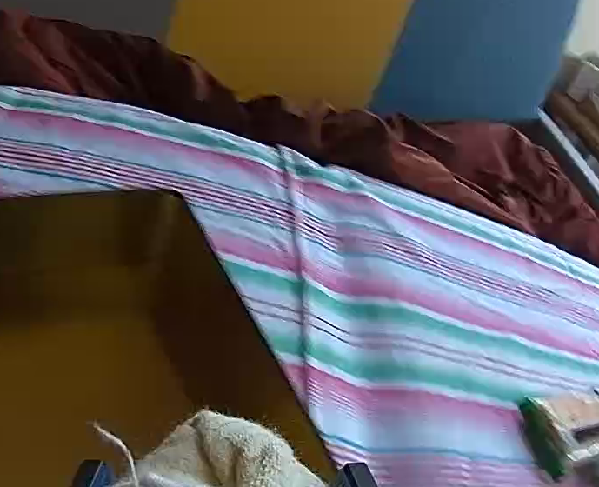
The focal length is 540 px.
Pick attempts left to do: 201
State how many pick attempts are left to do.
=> There are 201 pick attempts left to do.
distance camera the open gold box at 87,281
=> about 262mm
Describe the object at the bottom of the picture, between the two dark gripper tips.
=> It is a fuzzy, cream-coloured fabric item with a loose strand.
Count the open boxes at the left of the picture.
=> Just one.
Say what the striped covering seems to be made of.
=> Woven cloth.
